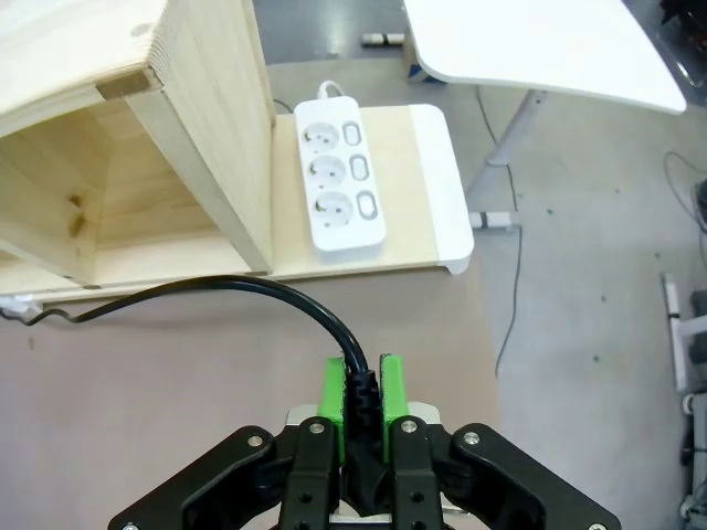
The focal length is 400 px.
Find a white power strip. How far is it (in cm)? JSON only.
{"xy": [347, 223], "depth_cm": 36.5}
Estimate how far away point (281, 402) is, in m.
0.41
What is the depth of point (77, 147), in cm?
32.9
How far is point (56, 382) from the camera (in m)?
0.40
